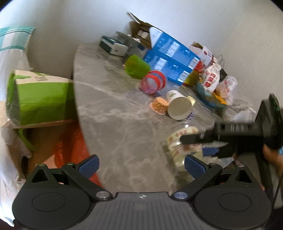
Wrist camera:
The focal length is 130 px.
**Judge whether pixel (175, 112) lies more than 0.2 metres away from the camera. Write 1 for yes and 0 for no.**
1

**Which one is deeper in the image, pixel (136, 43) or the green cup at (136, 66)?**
Pixel (136, 43).

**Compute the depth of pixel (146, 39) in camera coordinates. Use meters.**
~0.527 metres.

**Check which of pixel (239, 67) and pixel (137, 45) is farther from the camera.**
Pixel (239, 67).

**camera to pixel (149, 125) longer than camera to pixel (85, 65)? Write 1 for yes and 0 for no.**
0

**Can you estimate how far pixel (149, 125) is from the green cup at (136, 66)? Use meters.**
~0.247 metres.

